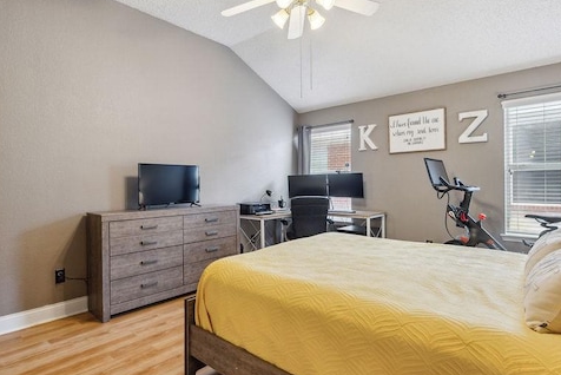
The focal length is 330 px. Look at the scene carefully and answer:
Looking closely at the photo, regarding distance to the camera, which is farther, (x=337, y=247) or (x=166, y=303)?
(x=166, y=303)

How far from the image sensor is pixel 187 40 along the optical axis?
12.4ft

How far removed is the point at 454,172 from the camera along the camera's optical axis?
4.01 metres

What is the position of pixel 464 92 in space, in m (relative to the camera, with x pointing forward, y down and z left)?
(3.94, -1.12, -2.16)

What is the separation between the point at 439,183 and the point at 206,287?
9.04 ft

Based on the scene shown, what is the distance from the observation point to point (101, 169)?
3.05m

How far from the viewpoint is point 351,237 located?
2690mm

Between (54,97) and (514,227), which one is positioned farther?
(514,227)

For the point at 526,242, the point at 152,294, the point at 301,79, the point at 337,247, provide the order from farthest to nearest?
the point at 301,79 > the point at 526,242 > the point at 152,294 > the point at 337,247

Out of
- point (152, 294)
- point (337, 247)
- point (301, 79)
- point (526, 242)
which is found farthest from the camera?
point (301, 79)

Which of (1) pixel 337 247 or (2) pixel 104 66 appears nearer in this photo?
(1) pixel 337 247

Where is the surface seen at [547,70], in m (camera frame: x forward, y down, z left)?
(3.47, -1.21, -2.74)

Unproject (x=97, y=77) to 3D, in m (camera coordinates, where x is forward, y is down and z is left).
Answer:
(3.02, -1.03, 1.71)

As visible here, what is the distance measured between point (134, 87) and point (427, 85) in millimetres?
3430

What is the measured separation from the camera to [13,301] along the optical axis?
2514mm

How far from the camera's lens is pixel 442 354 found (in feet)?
3.38

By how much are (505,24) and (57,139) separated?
164 inches

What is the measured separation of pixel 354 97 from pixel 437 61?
122 cm

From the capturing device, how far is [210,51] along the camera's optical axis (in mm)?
4023

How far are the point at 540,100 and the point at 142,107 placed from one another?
4174 mm

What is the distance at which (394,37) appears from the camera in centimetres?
358

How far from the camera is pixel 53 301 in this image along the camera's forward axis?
8.96ft

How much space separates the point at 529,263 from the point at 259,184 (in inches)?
138
